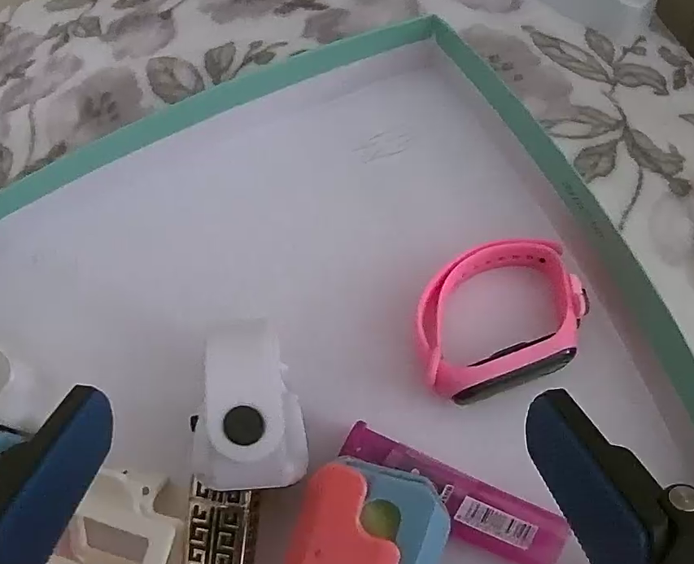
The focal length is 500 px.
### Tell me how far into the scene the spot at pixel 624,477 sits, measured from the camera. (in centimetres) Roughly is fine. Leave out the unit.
7

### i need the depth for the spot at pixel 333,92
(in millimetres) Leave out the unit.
220

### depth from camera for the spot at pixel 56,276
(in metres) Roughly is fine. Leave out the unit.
0.20

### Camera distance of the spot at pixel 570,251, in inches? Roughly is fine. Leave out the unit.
7

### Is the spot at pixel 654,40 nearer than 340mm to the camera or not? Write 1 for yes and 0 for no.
1

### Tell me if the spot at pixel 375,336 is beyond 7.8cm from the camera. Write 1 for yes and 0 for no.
1

